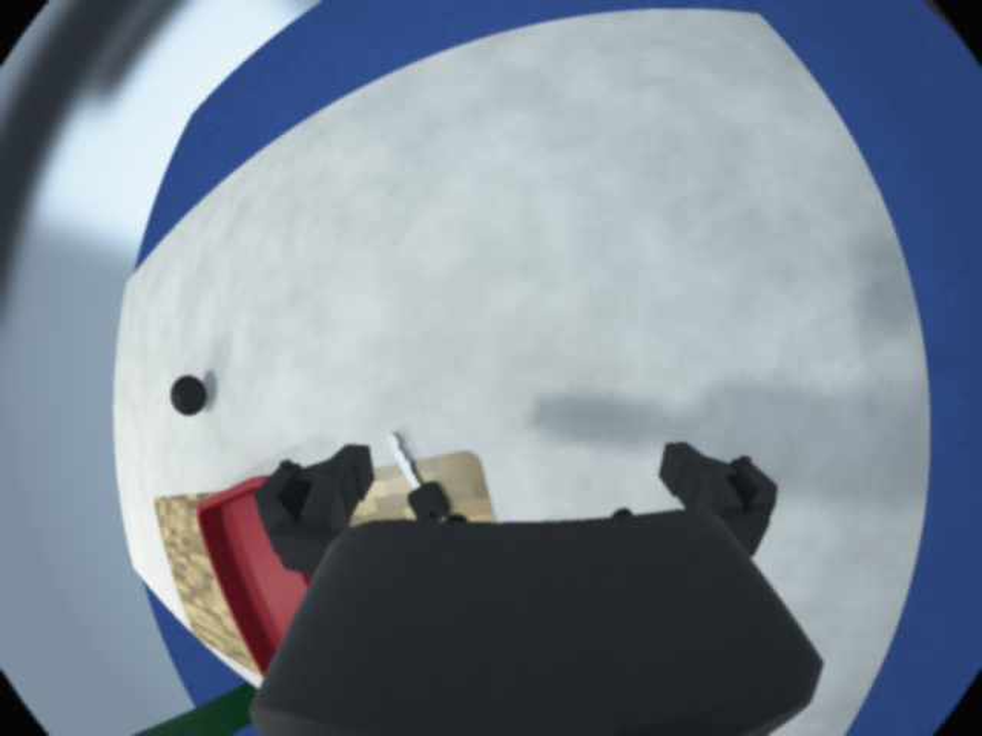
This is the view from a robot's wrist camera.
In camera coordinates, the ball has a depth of 242 millimeters.
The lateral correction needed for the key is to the left.
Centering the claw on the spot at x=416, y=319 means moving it 52 millimeters to the left and 37 millimeters up.
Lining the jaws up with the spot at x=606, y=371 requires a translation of 43 millimeters to the right and 19 millimeters up.
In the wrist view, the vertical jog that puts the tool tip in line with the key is 49 millimeters down.
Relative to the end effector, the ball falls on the left.
